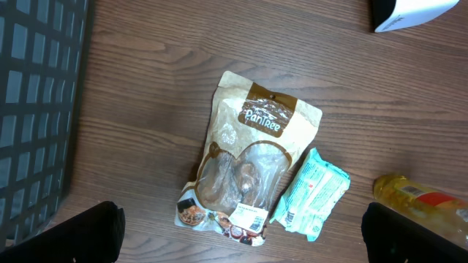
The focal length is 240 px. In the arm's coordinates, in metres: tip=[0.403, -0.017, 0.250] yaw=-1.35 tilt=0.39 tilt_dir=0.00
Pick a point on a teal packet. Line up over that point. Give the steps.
Teal packet: pixel (317, 188)
Going straight down, the gripper lands at: (219, 143)
Offset right in the picture: about 0.141 m
Offset up in the picture: about -0.065 m
Picture right, in the arm's axes = (cos(yaw), sin(yaw)) = (cos(-1.35), sin(-1.35)) = (0.219, -0.976)
Picture up, in the arm's axes = (-sin(yaw), cos(yaw)) = (0.976, 0.219)
Move = offset right * picture right + offset up * picture up = 0.141 * (0.219, -0.976) + (-0.065) * (0.976, 0.219) = (-0.033, -0.152) m
Goal = tip + move = (0.403, -0.017) + (-0.033, -0.152) = (0.370, -0.169) m
Distance to move = sqrt((-0.033)^2 + (-0.152)^2) = 0.156 m
Already lined up (within 0.02 m)? 0.156 >= 0.02, so no
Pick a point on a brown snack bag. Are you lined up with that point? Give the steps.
Brown snack bag: pixel (264, 123)
Going straight down, the gripper lands at: (219, 143)
Offset right in the picture: about 0.064 m
Offset up in the picture: about 0.028 m
Picture right, in the arm's axes = (cos(yaw), sin(yaw)) = (cos(-1.35), sin(-1.35)) = (0.219, -0.976)
Picture up, in the arm's axes = (-sin(yaw), cos(yaw)) = (0.976, 0.219)
Move = offset right * picture right + offset up * picture up = 0.064 * (0.219, -0.976) + 0.028 * (0.976, 0.219) = (0.041, -0.056) m
Goal = tip + move = (0.403, -0.017) + (0.041, -0.056) = (0.444, -0.073) m
Distance to move = sqrt(0.041^2 + (-0.056)^2) = 0.069 m
Lined up (within 0.02 m)? 0.069 >= 0.02, so no
